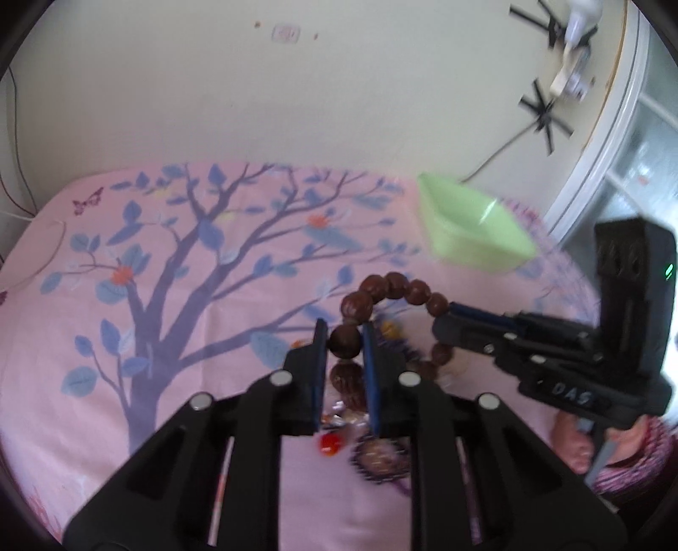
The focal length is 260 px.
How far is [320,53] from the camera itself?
256mm

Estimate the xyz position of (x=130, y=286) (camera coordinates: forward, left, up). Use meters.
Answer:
(0.181, 0.194, -0.016)

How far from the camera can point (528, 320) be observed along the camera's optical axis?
15.2 centimetres

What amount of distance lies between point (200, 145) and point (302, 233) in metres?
0.220

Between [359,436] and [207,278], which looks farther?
[207,278]

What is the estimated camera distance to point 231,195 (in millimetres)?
311

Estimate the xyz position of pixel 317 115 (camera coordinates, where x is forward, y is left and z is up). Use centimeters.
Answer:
(32.8, 3.5, 21.9)

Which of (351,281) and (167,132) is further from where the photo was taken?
(167,132)

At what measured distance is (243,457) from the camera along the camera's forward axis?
0.154ft

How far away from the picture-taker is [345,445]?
14.8 cm

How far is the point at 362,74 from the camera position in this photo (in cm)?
28.9

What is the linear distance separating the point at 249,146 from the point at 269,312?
0.875ft

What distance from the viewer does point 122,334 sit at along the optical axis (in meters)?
0.151

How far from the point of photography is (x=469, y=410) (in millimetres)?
68

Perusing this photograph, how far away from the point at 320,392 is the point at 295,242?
21.2 centimetres

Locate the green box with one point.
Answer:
(470, 229)

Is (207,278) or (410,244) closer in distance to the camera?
(207,278)

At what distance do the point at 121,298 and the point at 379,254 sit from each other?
272 millimetres
